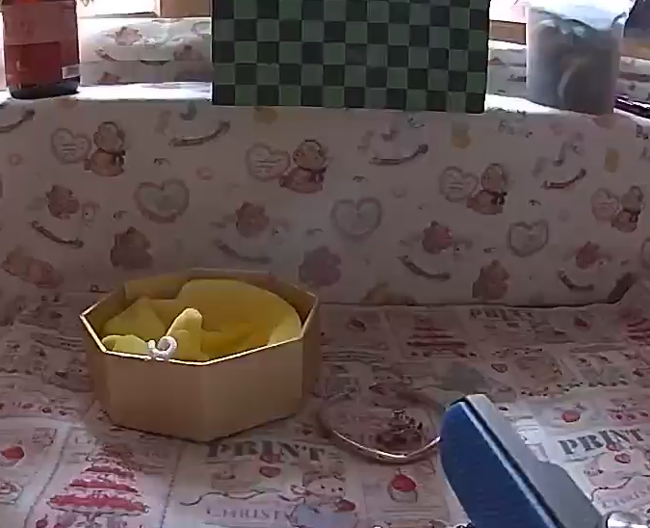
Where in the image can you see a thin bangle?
(381, 435)

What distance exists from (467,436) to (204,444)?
0.189m

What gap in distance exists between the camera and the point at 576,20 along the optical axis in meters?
0.399

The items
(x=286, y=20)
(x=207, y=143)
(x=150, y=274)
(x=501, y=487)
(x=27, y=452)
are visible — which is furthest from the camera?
(x=150, y=274)

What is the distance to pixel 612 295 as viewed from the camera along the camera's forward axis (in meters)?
0.462

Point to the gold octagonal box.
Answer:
[200, 353]

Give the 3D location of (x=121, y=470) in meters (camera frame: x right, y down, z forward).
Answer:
(-0.083, 0.090, 0.231)

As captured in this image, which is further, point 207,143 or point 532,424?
point 207,143

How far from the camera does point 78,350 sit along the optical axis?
334 millimetres

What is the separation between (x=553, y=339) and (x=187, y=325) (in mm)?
264

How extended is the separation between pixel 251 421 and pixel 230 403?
0.055 ft

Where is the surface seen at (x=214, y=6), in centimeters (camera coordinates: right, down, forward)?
(-6.1, -15.2, 32.1)

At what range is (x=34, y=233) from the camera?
38.4cm

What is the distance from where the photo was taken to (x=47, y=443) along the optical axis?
24.1 cm

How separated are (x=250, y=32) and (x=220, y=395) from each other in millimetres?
209

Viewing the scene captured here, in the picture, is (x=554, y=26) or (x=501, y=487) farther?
(x=554, y=26)

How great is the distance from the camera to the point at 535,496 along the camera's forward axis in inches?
3.18

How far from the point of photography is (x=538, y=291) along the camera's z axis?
451 mm

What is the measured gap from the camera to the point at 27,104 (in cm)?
35.2
